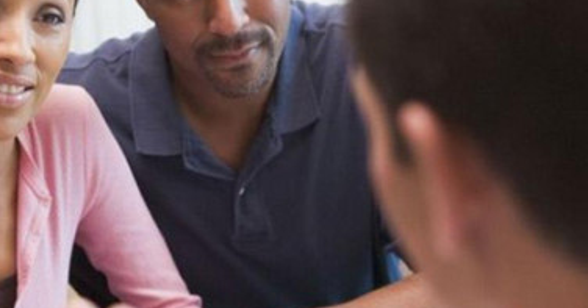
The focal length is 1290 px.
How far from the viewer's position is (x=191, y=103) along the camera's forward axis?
188 centimetres

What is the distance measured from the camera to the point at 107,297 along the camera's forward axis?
183 cm

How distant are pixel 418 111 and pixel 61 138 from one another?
1125mm

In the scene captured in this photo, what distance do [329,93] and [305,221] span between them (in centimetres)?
19

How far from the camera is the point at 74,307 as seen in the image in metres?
0.75

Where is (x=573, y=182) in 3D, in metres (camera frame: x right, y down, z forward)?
(0.12, 0.01, 0.56)

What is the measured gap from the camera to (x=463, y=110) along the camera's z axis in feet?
1.85

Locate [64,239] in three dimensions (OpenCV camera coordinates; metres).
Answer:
(-0.29, 0.11, 1.60)

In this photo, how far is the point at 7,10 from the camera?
146 cm

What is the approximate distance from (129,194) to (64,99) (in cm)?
15

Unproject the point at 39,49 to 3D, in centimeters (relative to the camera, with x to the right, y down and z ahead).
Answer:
(-29, -12, 148)

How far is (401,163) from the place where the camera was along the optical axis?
0.62 meters

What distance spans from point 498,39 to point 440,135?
6cm

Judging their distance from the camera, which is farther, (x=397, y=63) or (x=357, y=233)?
(x=357, y=233)

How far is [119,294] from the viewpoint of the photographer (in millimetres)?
1743

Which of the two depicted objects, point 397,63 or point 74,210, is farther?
point 74,210

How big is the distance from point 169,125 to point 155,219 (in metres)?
0.14

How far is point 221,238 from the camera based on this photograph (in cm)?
181

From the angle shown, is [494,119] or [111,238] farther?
[111,238]

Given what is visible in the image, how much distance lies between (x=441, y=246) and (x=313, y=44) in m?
1.33

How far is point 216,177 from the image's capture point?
180 centimetres
